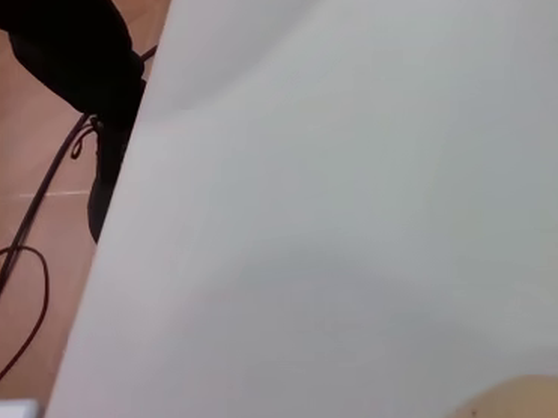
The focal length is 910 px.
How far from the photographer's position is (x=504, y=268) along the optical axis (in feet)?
0.773

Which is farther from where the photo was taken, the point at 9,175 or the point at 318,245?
the point at 9,175

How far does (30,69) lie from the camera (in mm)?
1246

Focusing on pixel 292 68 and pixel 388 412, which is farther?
pixel 292 68

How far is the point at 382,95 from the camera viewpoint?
28.2cm

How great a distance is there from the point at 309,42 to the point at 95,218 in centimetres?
97.7

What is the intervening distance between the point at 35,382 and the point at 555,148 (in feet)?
3.381

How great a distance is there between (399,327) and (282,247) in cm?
4.6

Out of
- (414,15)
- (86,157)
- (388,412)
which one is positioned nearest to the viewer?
(388,412)

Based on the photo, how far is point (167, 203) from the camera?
291mm

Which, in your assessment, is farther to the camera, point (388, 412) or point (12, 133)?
point (12, 133)

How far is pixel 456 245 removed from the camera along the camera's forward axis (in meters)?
0.244

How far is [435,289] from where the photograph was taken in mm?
240

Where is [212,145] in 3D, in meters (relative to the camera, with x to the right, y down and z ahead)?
(-0.021, -0.021, 0.297)

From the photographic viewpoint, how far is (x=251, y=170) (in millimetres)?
286

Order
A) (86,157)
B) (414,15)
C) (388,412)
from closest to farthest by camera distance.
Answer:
(388,412) → (414,15) → (86,157)

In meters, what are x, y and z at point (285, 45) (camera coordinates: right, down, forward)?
(0.002, -0.056, 0.309)

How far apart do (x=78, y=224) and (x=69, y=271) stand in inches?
2.88

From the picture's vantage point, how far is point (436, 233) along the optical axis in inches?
9.80

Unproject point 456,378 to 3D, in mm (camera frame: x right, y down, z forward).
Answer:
(44, 42, 224)

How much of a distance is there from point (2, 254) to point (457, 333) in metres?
1.164

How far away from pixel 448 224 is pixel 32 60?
104.7 cm

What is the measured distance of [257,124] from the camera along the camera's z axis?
295 mm
